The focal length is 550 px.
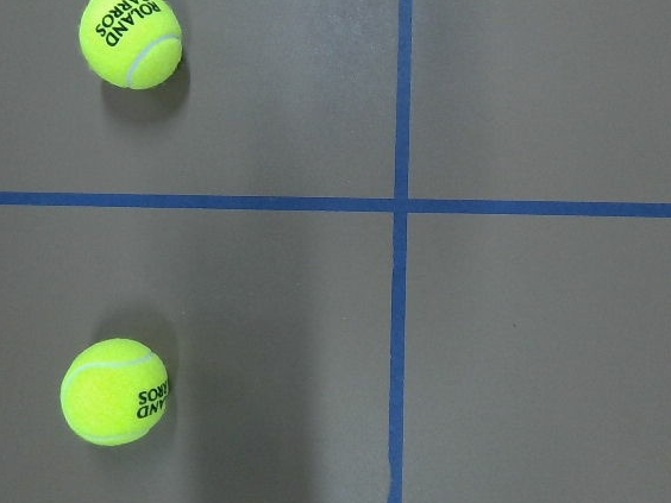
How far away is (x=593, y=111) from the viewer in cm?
40.3

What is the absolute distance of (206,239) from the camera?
40.8 centimetres

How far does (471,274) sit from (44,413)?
0.33 meters

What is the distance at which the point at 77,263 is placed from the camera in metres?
0.41

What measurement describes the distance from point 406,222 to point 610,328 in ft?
0.53

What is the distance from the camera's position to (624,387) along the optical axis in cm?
39.1

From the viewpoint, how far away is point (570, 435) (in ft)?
1.28

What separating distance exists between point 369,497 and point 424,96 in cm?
29.3

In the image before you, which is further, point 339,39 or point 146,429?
point 339,39

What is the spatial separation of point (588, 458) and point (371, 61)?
0.32 metres

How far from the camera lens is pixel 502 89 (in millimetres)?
406

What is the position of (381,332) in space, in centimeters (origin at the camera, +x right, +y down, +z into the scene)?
(3.3, 5.8, 39.9)

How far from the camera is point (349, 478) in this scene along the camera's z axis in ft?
1.29

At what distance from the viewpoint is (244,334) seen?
0.40 m

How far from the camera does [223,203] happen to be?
409 mm

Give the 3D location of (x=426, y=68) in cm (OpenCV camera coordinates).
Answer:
(6.8, -13.7, 40.9)

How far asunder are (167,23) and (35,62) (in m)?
0.13

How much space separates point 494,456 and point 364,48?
311 millimetres

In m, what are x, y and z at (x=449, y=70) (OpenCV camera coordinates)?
(0.084, -0.135, 0.408)
